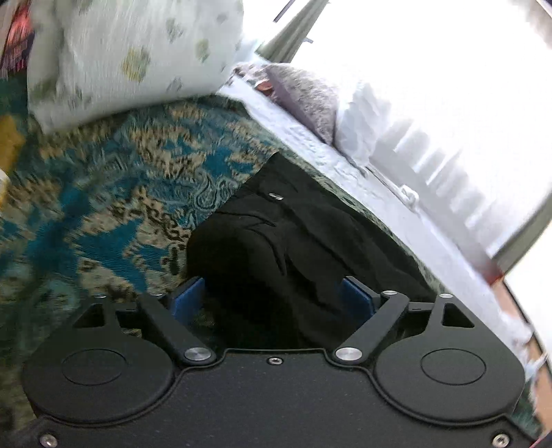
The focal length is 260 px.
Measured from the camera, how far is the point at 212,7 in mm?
319

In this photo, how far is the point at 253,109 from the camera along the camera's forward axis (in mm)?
685

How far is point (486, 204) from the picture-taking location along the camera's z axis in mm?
1337

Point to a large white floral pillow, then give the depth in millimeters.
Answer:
[130,52], 192 millimeters

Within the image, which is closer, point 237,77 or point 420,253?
point 420,253

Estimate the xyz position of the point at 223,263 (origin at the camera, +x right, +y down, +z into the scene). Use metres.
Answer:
(-0.031, 0.028, 0.153)

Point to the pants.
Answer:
[276, 247]

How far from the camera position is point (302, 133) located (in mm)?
809

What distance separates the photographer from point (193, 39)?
290 mm

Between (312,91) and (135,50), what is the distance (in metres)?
0.855

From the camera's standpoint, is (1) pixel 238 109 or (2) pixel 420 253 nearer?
(1) pixel 238 109

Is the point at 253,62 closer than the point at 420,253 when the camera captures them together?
No

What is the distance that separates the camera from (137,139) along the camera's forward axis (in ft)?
0.773

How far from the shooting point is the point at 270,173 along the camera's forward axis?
367mm

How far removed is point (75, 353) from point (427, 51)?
1.876m

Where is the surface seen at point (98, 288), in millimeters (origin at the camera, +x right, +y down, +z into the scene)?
(-97, 39, 114)

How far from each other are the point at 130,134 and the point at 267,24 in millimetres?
1557

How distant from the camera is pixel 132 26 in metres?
0.178

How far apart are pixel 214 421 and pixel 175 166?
24.4cm
